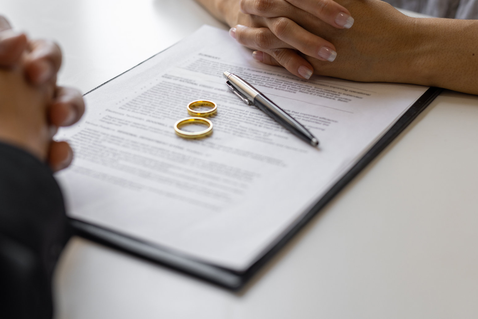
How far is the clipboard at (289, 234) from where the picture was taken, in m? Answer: Roughly 0.555 meters from the viewpoint.
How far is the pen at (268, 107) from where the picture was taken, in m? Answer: Roughly 0.687 meters from the viewpoint.
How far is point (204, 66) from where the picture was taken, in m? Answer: Roughly 0.791 meters from the viewpoint.
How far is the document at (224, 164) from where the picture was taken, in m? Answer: Roughly 0.619 meters from the viewpoint.
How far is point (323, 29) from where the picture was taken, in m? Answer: Roughly 0.782 meters from the viewpoint.
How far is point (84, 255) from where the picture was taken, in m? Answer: Roughly 0.550 meters from the viewpoint.
